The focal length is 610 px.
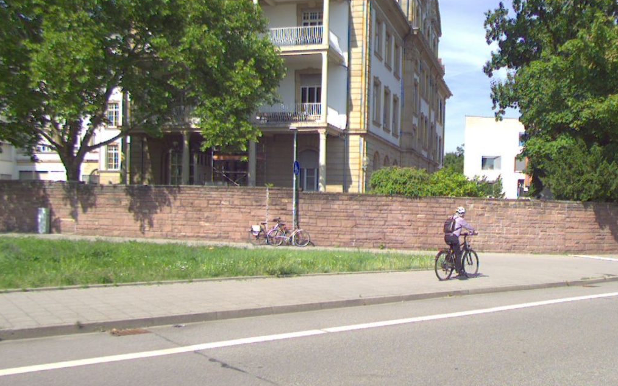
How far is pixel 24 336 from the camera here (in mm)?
7851

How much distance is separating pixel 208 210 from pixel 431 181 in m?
9.52

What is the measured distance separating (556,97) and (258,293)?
22315 mm

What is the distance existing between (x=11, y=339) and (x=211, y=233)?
59.7 ft

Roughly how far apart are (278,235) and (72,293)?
14.2 meters

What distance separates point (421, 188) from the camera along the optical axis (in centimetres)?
2482

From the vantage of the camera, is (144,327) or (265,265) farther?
(265,265)

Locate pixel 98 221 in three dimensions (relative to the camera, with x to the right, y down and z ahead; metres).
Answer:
(-9.25, 1.25, 27.71)

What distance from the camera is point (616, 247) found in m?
26.7

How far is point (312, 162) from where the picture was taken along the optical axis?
126ft

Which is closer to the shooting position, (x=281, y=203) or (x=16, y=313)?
(x=16, y=313)

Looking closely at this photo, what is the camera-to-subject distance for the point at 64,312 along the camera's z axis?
8.92 metres

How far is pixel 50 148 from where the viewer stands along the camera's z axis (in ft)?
102

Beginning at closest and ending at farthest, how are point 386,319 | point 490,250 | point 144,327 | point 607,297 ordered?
point 144,327, point 386,319, point 607,297, point 490,250

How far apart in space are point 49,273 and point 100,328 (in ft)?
14.7

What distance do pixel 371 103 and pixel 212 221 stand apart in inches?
654

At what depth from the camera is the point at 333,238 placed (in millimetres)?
24812

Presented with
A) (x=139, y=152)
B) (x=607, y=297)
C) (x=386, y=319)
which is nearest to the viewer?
(x=386, y=319)

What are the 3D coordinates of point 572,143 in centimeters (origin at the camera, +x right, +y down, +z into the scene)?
(1163, -209, 2590)

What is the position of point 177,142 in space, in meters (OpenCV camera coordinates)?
(-8.04, -3.02, 38.60)

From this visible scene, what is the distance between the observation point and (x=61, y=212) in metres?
28.4

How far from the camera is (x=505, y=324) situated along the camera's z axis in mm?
8821
